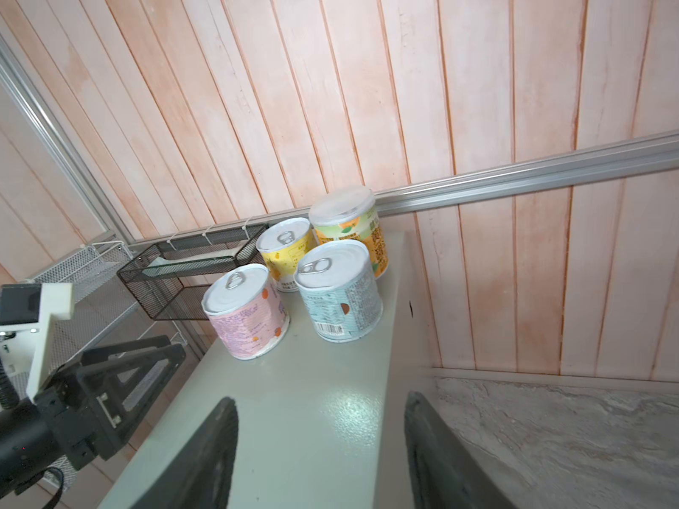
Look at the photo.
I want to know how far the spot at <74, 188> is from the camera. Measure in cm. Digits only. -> 61.8
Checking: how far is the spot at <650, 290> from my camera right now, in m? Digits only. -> 0.463
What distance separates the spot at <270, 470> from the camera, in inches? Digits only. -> 7.7
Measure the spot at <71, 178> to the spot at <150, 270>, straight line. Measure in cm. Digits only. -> 31.9
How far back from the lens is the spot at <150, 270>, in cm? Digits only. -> 54.8
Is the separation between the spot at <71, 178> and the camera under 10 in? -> no
